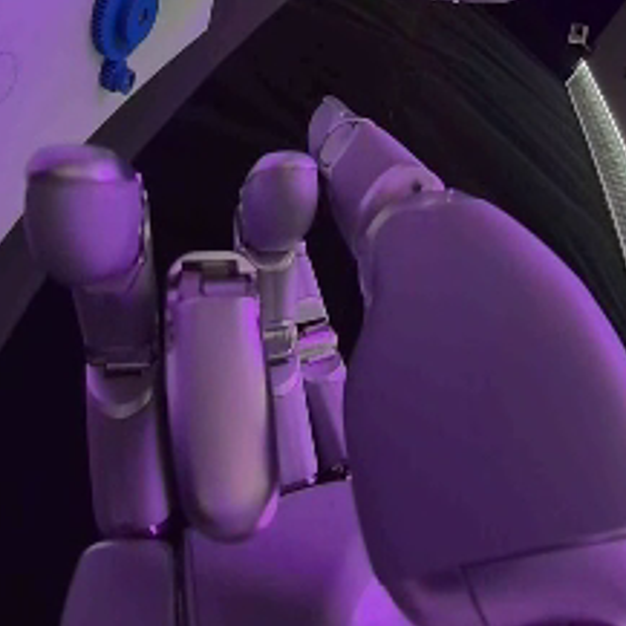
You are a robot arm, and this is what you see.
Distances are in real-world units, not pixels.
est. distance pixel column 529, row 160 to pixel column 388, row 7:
3.0 feet
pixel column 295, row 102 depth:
3.6 feet
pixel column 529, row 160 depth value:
4.9 feet
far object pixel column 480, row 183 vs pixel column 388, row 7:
pixel column 388, row 7
